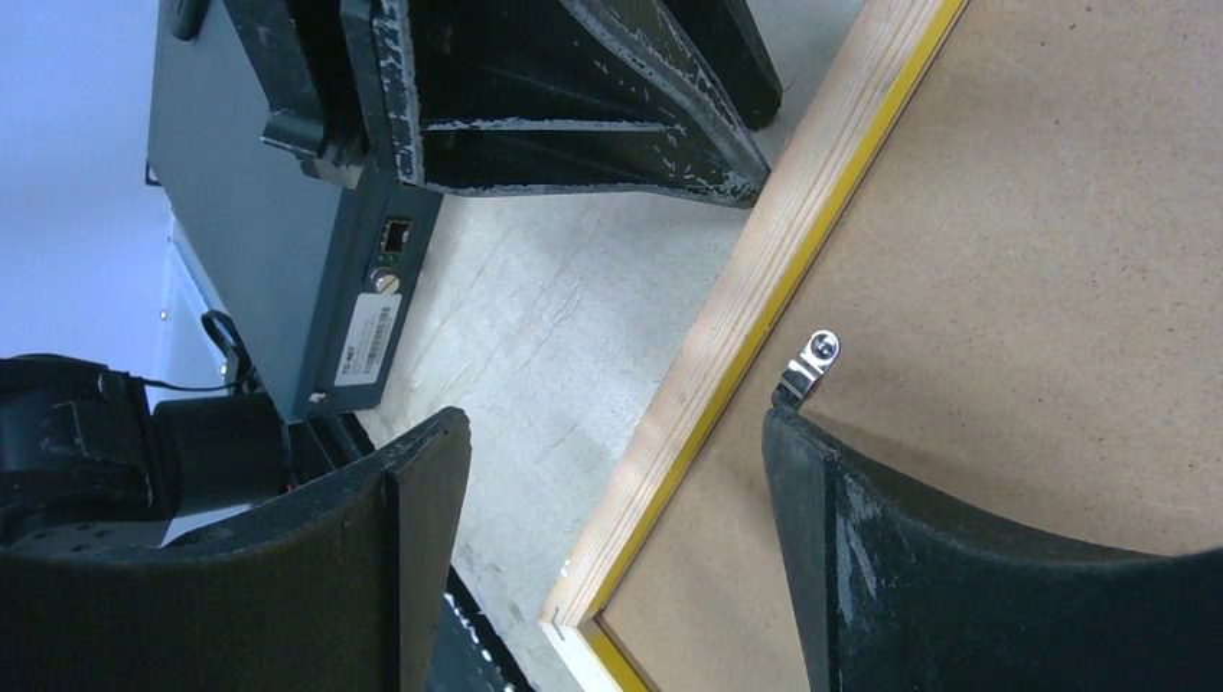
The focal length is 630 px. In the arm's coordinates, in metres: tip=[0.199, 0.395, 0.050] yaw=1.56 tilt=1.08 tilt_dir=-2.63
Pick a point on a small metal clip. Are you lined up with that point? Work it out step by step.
Small metal clip: pixel (808, 366)
Going straight down, the gripper lands at: (671, 413)
Error right in the image ~ 0.035 m
Error up in the image ~ 0.012 m
Image right, in the arm's axes = (cos(yaw), sin(yaw)) = (cos(1.56), sin(1.56)) = (0.011, 1.000)
Image up, in the arm's axes = (-sin(yaw), cos(yaw)) = (-1.000, 0.011)
Move = error right * image right + error up * image up = 0.035 * (0.011, 1.000) + 0.012 * (-1.000, 0.011) = (-0.012, 0.035) m
New position = tip + move = (0.199, 0.395) + (-0.012, 0.035) = (0.187, 0.430) m
Distance to move = sqrt((-0.012)**2 + 0.035**2) = 0.037 m
Lined up (within 0.02 m)? 0.037 >= 0.02, so no
